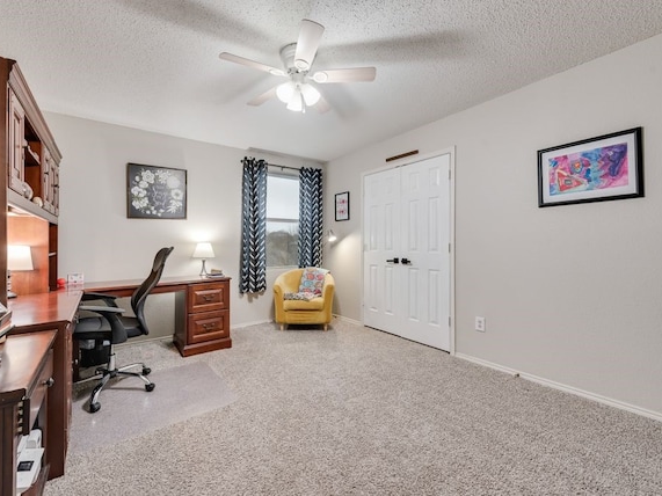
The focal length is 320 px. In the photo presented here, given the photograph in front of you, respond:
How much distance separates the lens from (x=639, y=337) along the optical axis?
2208mm

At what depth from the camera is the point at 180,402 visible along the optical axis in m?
2.25

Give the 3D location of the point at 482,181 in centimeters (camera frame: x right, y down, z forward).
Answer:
(143, -63, 308)

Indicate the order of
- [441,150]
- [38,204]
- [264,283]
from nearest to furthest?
[38,204], [441,150], [264,283]

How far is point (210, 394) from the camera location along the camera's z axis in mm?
2379

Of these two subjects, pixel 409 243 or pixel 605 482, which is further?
pixel 409 243

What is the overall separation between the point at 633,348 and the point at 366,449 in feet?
6.36

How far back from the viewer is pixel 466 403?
231cm

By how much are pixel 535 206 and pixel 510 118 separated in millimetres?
814

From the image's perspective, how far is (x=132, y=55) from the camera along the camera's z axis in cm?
215

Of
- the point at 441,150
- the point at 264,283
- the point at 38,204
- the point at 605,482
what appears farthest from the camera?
the point at 264,283

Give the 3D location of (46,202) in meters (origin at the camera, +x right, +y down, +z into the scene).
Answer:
(-2.25, -0.36, 2.42)

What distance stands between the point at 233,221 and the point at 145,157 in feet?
4.16

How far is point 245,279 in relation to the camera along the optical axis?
167 inches

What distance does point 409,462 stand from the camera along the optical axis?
1678 millimetres

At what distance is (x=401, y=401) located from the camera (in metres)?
2.33

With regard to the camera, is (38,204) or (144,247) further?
(144,247)

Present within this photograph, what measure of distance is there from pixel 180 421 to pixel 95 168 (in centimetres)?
283

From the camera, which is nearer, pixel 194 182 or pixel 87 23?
pixel 87 23

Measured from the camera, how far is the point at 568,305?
2.53 metres

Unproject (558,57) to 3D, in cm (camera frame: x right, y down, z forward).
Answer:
(161, -135, 233)

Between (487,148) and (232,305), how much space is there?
3.48 meters

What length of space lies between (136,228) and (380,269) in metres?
3.00
